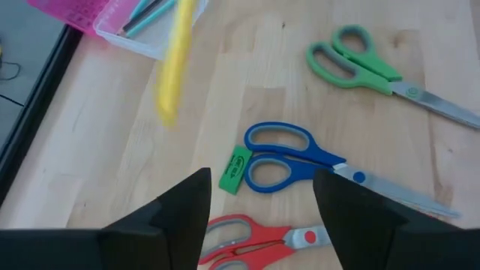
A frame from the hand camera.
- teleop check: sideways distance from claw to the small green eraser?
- left: 2.2 centimeters
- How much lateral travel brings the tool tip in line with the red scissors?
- right: 2.5 centimeters
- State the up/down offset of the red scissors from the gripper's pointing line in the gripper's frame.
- down: 10.7 centimeters
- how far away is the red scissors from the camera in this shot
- 21.8 centimeters
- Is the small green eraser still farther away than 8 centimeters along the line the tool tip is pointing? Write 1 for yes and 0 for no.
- 1
